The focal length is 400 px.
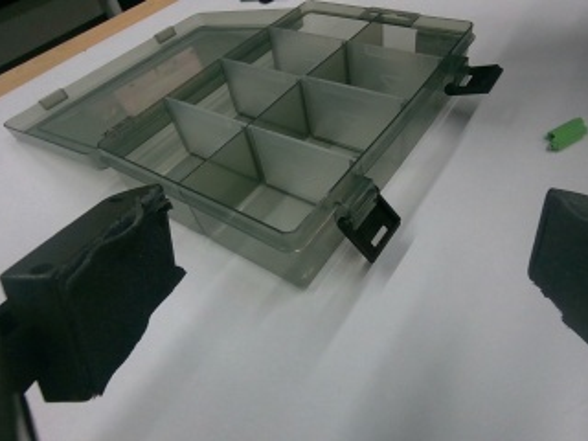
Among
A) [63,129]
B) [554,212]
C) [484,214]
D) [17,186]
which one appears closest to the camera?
[554,212]

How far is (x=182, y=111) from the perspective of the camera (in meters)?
0.232

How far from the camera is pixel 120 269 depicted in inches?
2.99

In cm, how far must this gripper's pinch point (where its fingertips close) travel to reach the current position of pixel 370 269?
7.9

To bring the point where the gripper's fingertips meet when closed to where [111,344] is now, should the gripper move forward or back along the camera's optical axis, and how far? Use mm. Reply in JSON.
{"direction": "back", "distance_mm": 37}

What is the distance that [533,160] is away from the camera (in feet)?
0.702

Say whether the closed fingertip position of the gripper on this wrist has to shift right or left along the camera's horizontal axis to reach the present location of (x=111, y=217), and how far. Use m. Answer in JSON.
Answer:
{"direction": "left", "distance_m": 0.054}

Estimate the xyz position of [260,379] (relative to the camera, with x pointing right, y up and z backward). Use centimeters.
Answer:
(-1.3, -6.3, -16.0)

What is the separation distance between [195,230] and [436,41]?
19.7cm

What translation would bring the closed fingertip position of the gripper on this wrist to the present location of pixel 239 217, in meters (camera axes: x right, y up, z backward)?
(-0.040, 0.003, -0.053)

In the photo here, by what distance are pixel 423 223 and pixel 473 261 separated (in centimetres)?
3.1

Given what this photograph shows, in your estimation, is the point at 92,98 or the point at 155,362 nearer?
the point at 155,362

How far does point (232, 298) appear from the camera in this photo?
18.7 cm

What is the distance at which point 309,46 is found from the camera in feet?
0.884

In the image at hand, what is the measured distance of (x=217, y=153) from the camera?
7.66 inches

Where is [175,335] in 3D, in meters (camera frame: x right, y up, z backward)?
(-0.052, -0.051, -0.180)

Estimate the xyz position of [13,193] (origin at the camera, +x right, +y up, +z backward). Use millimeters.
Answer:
(-178, 17, -267)

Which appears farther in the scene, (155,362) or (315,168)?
(315,168)

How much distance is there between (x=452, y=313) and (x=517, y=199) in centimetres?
7.8

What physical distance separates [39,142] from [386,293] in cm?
26.3

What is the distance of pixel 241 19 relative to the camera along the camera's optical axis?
1.312ft

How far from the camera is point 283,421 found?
0.148m

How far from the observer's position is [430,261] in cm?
18.2

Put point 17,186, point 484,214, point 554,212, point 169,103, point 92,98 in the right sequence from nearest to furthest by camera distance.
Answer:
point 554,212, point 484,214, point 169,103, point 17,186, point 92,98

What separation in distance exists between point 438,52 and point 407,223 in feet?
0.443

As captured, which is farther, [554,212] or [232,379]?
[232,379]

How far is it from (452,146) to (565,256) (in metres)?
0.164
